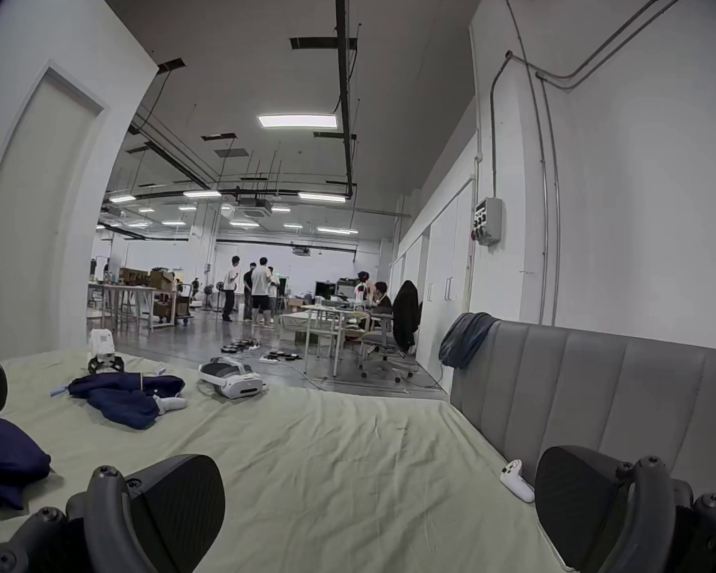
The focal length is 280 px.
If I'm looking through this camera, how far away is the spot at pixel <574, 384>? Roughly is fine. Don't use digits. forty-one centimetres
Which is the more faraway one, the spot at pixel <352, 484> or the spot at pixel <374, 216>? the spot at pixel <374, 216>
Tell me the distance from the viewpoint to the spot at pixel <381, 261>. Roughly is fine. Don't use digits. six hundred forty-one centimetres
Between the spot at pixel <375, 255> and the spot at pixel <250, 416>, which is at greater depth? the spot at pixel <375, 255>
What depth would a depth sensor at the camera report for the spot at pixel <206, 222>? Roughly is fine. Don't use digits. six hundred forty-eight centimetres
